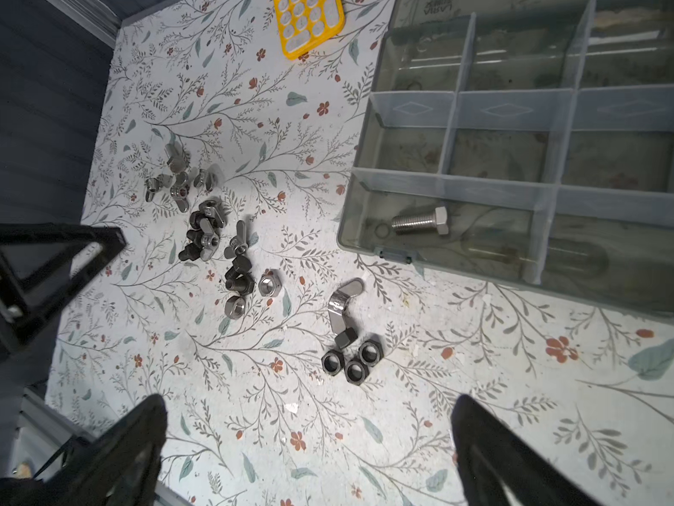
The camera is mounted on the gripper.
Relative to the camera, the silver hex nut at pixel (269, 285) sits at a depth of 33.5 centimetres.
The silver wing nut at pixel (342, 298) has a depth from the camera of 29.0 centimetres.
The distance between the camera and the spot at (328, 468) comes out to 29.0 centimetres.
Along the camera's viewing axis, the spot at (164, 65) is 47.2 centimetres out.
The straight-line distance between the spot at (85, 166) and the silver wing nut at pixel (342, 298) is 66.3 centimetres.
The distance between the lens and the spot at (171, 18) is 47.9 centimetres.
